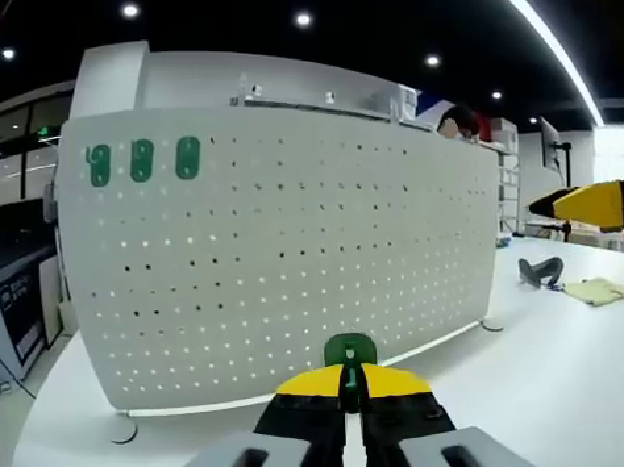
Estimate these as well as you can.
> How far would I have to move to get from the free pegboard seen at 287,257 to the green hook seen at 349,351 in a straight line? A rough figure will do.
About 21 cm
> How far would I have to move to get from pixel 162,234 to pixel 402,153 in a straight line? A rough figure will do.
About 32 cm
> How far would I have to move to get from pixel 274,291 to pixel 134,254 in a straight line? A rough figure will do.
About 17 cm
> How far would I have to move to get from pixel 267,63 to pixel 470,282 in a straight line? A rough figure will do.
About 297 cm
